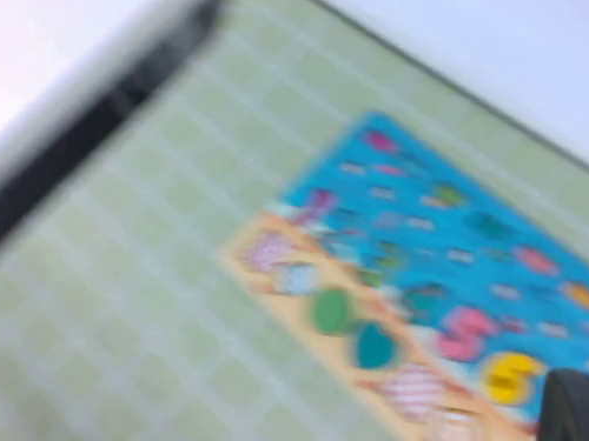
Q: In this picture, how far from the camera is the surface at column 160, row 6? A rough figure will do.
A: 681 mm or so.
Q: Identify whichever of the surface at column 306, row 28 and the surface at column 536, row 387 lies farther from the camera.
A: It's the surface at column 306, row 28.
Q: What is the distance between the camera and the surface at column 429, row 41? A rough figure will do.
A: Looks like 580 mm.
